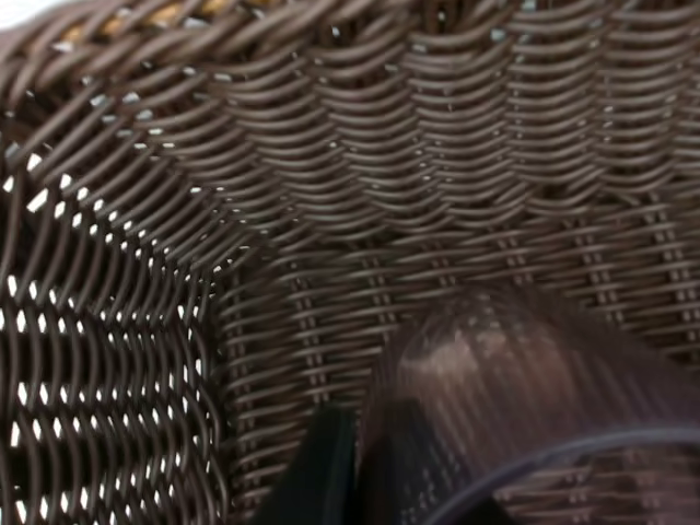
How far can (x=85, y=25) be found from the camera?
13.5 cm

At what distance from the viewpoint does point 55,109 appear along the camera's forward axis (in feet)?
0.484

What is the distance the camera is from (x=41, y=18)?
0.135 m

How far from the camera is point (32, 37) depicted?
0.135m

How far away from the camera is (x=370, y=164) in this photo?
0.594 feet

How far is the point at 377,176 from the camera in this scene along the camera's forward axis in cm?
18.6

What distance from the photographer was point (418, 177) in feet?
0.617

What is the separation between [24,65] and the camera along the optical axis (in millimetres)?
136
